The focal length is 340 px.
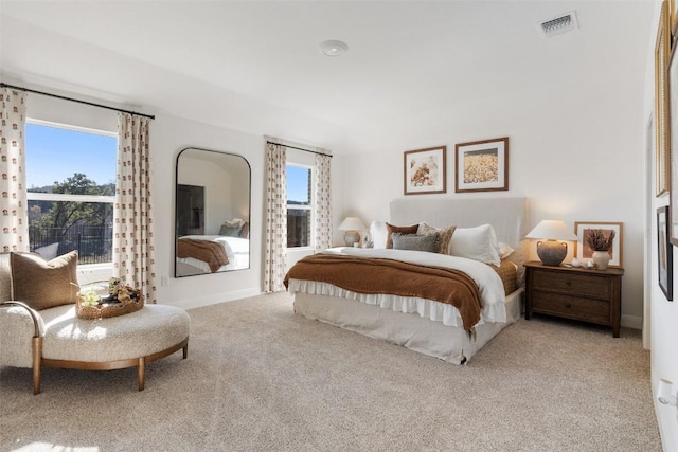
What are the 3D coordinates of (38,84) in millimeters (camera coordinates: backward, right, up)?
(-3115, -2736, 1293)

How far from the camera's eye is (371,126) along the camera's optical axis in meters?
5.46

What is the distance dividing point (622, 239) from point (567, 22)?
7.46 feet

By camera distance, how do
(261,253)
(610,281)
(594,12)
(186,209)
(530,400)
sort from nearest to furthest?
(530,400), (594,12), (610,281), (186,209), (261,253)

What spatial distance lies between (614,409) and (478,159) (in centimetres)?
328

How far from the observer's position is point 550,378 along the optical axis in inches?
93.7

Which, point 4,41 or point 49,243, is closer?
point 4,41

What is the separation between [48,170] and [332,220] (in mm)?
3864

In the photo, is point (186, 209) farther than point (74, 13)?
Yes

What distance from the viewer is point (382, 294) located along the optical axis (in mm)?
3064

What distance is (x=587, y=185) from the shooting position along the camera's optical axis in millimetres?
3775

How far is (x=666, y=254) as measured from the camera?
1.49 m

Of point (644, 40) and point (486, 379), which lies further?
point (644, 40)

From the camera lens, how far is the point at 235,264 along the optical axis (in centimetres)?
471

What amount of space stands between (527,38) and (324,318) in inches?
124

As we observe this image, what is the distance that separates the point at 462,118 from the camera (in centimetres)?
465

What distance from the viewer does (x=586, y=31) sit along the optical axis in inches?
109

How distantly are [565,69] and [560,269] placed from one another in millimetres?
2023

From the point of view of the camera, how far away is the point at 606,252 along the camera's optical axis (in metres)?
3.42

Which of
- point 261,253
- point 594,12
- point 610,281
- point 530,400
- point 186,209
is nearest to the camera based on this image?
point 530,400

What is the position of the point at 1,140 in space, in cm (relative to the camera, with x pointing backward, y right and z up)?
(-288, -284, 72)

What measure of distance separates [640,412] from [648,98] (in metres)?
2.33

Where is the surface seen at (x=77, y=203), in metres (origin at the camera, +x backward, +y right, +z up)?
(-3.47, -2.65, 0.23)
